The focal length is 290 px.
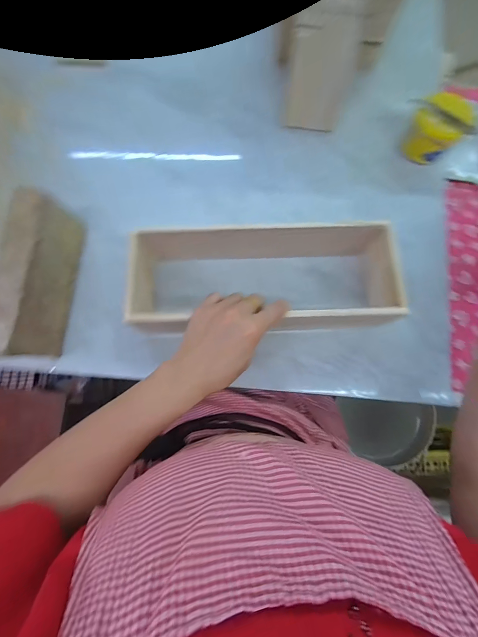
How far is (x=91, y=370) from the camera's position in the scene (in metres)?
0.44

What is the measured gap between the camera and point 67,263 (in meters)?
0.42

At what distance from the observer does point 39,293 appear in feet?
1.22

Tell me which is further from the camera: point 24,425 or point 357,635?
point 24,425

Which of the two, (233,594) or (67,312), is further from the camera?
(67,312)

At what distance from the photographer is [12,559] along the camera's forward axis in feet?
0.61

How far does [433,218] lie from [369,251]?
0.538ft

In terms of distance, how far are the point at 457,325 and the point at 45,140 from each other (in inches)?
28.64

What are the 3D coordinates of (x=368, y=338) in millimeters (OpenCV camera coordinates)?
(197, 30, 443)

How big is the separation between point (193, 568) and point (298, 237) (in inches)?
15.65

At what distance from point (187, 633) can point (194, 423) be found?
281mm

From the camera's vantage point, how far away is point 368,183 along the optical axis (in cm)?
47.8

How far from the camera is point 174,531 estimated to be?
17.4 cm

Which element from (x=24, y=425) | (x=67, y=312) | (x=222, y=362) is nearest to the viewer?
(x=222, y=362)

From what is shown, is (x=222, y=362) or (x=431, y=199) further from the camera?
(x=431, y=199)

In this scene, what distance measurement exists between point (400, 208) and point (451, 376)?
270mm

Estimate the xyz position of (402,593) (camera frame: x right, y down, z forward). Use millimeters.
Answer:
(87, 147, 155)

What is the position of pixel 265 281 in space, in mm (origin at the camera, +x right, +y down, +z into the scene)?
(43, -60, 473)

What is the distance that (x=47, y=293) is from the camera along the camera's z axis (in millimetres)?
386

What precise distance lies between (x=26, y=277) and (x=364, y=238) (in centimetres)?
43.3

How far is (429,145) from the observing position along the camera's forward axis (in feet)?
1.46

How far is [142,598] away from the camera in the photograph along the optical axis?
5.67 inches

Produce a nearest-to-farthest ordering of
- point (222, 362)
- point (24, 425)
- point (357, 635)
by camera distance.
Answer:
point (357, 635) < point (222, 362) < point (24, 425)
